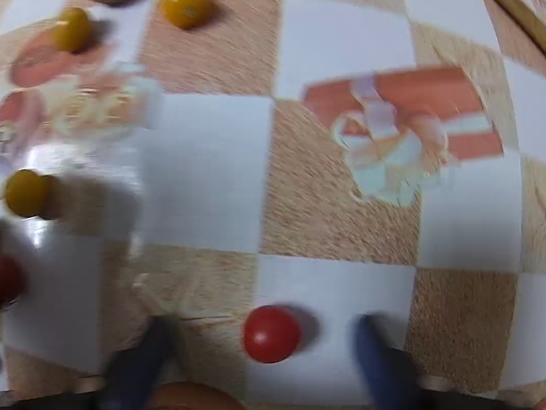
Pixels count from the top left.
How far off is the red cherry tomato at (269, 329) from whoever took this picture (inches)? Maybe 4.1 in.
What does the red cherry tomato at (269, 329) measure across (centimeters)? Around 2.0 cm across.
